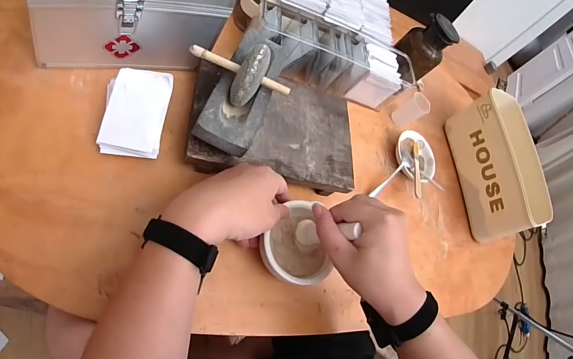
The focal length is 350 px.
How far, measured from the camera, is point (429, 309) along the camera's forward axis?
0.317 m

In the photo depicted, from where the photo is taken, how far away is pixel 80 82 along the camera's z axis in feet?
1.219

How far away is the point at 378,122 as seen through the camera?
2.018 feet

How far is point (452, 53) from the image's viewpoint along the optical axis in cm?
165.4

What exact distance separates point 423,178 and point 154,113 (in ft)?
1.519

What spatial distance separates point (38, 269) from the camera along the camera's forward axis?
289mm

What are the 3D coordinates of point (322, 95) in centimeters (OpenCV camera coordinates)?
(5.6, -12.5, 50.8)

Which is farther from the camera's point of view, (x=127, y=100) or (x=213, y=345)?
(x=213, y=345)

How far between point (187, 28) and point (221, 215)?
0.231m

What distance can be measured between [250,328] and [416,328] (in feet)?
0.605

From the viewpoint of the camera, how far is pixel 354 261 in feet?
1.027

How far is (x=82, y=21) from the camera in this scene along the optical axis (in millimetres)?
307

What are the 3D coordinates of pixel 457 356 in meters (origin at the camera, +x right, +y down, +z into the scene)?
(0.181, 0.187, 0.297)

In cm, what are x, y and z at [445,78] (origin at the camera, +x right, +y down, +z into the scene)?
(43.4, -26.0, 83.3)

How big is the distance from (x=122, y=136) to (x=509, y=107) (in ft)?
2.402

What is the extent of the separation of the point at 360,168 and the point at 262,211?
0.270 m

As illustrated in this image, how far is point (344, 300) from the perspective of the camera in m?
0.446

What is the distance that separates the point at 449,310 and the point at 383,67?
44.1 cm

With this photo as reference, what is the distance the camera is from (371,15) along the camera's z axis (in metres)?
0.547
